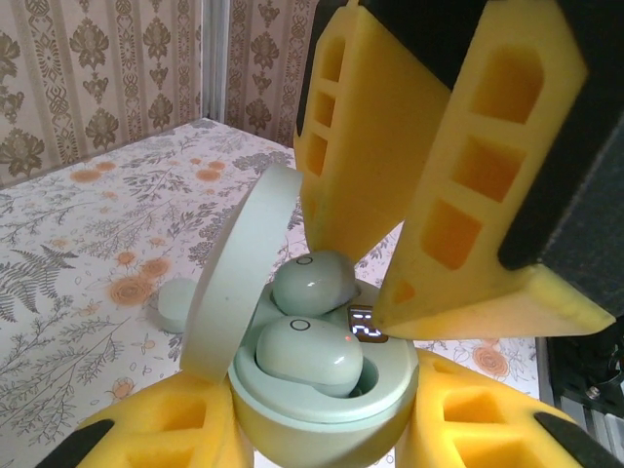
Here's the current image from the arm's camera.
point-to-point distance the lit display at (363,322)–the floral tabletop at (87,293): 0.40 meters
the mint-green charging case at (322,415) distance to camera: 0.06 meters
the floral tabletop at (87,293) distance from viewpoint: 0.39 meters
